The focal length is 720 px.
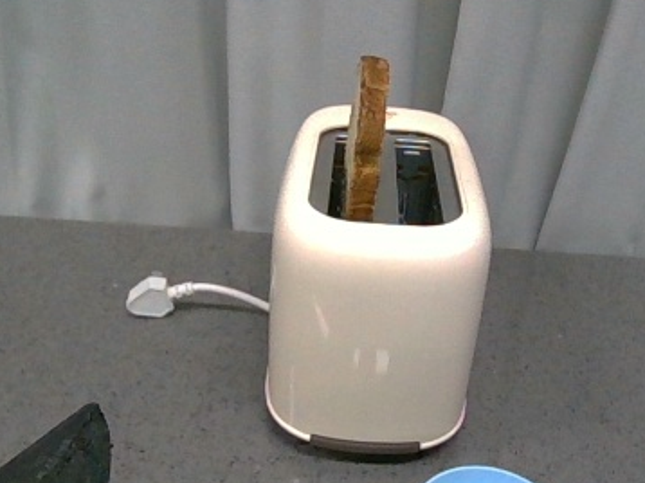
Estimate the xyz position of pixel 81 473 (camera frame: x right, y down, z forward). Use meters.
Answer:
(-0.030, 0.029, 0.087)

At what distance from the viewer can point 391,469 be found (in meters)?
0.455

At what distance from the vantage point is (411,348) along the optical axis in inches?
16.30

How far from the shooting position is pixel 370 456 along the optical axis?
0.464 metres

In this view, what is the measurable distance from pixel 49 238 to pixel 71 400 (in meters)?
0.247

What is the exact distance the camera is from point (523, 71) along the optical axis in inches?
24.37

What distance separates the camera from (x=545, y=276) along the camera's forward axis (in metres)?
0.677

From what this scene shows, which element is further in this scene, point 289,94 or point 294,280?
point 289,94

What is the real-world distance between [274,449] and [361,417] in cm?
6.9

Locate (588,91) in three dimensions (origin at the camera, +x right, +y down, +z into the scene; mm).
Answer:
(227, -128, 620)

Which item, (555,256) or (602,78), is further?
(555,256)

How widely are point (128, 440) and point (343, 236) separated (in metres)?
0.206

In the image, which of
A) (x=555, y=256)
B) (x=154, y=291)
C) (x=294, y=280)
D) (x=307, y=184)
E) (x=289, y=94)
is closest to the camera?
(x=294, y=280)

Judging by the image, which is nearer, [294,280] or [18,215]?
[294,280]

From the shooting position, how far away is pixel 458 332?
41.8 centimetres

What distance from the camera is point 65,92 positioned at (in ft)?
2.237

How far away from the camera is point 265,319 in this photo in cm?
59.0

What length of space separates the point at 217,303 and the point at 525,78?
326mm

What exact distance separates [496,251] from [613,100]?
0.583 feet

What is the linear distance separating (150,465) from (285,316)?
0.134m

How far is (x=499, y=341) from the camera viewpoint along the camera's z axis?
584 millimetres

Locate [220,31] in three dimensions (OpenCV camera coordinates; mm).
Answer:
(-89, -183, 648)

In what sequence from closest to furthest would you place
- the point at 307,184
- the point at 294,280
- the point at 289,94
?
1. the point at 294,280
2. the point at 307,184
3. the point at 289,94
